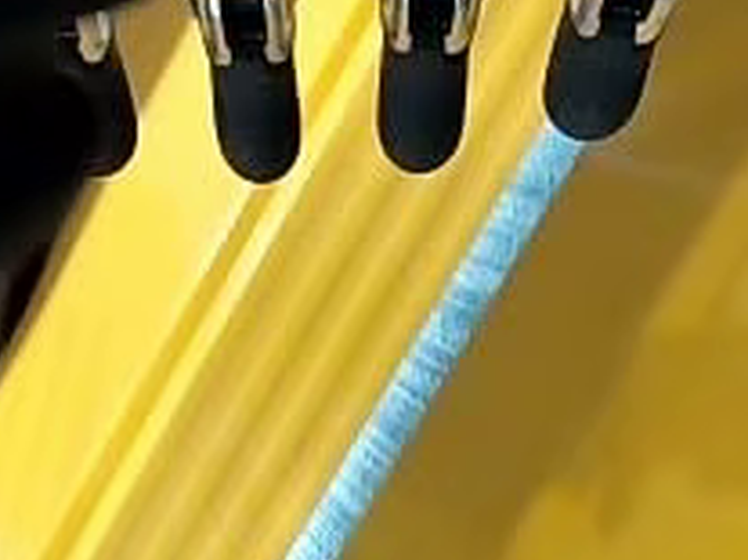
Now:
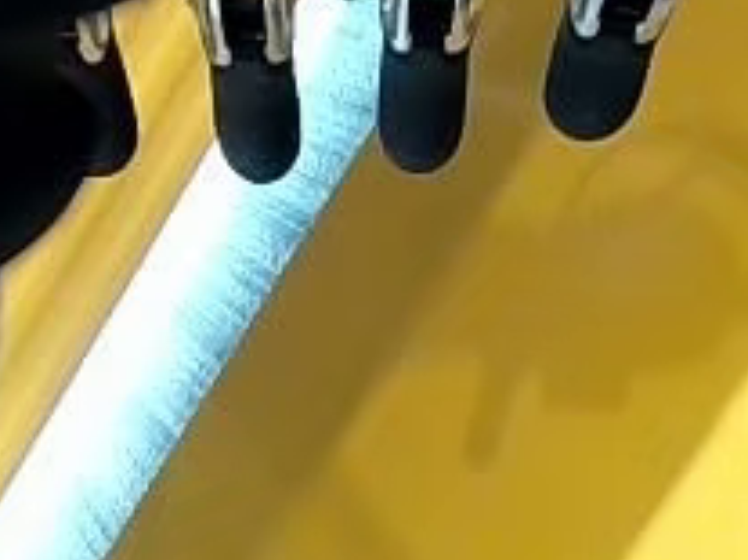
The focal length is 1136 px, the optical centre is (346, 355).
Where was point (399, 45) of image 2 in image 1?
on the gripper
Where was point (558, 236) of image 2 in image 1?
[744, 299]
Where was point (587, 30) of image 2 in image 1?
on the gripper
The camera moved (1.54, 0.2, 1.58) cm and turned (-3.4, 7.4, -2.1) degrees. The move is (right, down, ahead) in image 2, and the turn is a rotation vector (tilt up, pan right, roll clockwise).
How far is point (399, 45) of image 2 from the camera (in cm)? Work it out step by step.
In image 1: it moves with the camera, so can't triangulate
Depth by eye: about 20.5 cm
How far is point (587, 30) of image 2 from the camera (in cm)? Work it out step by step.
In image 1: it moves with the camera, so can't triangulate
Depth by eye: about 18.2 cm
